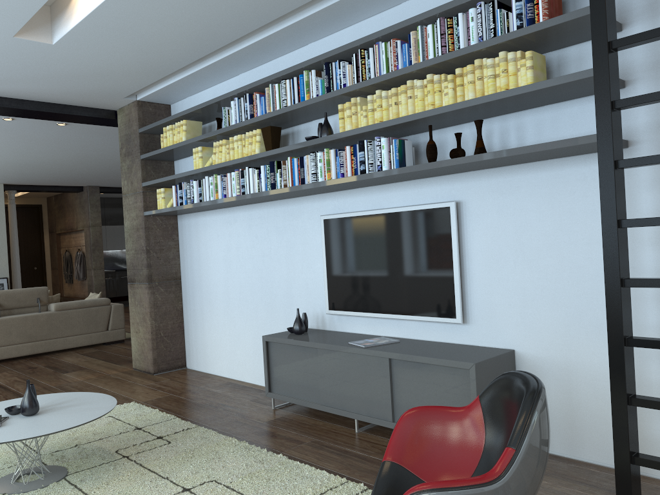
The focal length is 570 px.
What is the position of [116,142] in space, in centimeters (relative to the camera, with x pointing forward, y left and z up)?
(849, 316, 156)

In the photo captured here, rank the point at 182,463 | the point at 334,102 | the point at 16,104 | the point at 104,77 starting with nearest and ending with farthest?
the point at 182,463 < the point at 334,102 < the point at 104,77 < the point at 16,104

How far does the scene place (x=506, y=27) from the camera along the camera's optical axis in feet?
10.2

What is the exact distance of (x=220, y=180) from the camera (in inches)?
205

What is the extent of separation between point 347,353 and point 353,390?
0.26 meters

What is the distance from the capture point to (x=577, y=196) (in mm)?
3222

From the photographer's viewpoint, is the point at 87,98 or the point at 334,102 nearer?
the point at 334,102

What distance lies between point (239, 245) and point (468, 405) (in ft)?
12.2

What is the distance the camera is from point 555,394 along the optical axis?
3371mm

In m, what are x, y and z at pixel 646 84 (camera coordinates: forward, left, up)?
(2.94, -1.63, 0.84)

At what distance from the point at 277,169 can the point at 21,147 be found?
18.6 ft

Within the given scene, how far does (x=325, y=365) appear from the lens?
4170 mm

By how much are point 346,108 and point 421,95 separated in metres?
0.66

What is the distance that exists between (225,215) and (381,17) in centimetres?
254

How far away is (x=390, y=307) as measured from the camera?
13.7 ft

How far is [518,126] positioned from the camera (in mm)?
3458

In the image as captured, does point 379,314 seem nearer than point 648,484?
No

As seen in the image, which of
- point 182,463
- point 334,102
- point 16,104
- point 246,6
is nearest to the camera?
point 182,463

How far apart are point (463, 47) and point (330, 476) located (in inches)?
101

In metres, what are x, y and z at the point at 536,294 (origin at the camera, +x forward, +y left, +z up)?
(3.43, -1.24, -0.28)

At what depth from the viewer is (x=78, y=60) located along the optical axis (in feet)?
15.9

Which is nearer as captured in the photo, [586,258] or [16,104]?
[586,258]

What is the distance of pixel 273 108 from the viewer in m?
4.59
